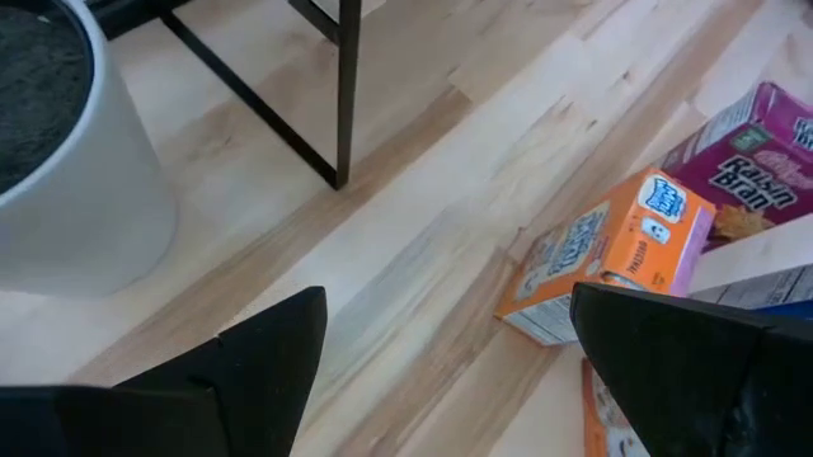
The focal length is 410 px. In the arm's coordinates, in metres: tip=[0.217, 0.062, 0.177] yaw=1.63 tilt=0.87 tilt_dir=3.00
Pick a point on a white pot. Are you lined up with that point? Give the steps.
White pot: at (89, 210)
Going straight down, the gripper lands at: (361, 392)
Error right in the picture: about -0.127 m
Error up in the picture: about 0.051 m
Picture right, in the arm's axes = (cos(yaw), sin(yaw)) = (cos(1.63), sin(1.63)) = (-0.059, 0.998)
Picture up, in the arm's axes = (-sin(yaw), cos(yaw)) = (-0.998, -0.059)
Move = error right * picture right + error up * picture up = -0.127 * (-0.059, 0.998) + 0.051 * (-0.998, -0.059) = (-0.043, -0.130) m
Target = tip + move = (0.217, 0.062) + (-0.043, -0.130) = (0.174, -0.068) m
Length of the move = sqrt((-0.043)^2 + (-0.130)^2) = 0.137 m
Lined up (within 0.02 m)? 0.137 >= 0.02, so no
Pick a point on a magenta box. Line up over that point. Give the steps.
Magenta box: at (741, 163)
Going straight down, the gripper lands at: (361, 392)
Error right in the picture: about 0.212 m
Error up in the picture: about 0.124 m
Picture right, in the arm's axes = (cos(yaw), sin(yaw)) = (cos(1.63), sin(1.63)) = (-0.059, 0.998)
Picture up, in the arm's axes = (-sin(yaw), cos(yaw)) = (-0.998, -0.059)
Move = error right * picture right + error up * picture up = 0.212 * (-0.059, 0.998) + 0.124 * (-0.998, -0.059) = (-0.136, 0.204) m
Target = tip + move = (0.217, 0.062) + (-0.136, 0.204) = (0.081, 0.266) m
Length of the move = sqrt((-0.136)^2 + 0.204^2) = 0.245 m
Lined up before the move (within 0.02 m)? 0.245 >= 0.02, so no
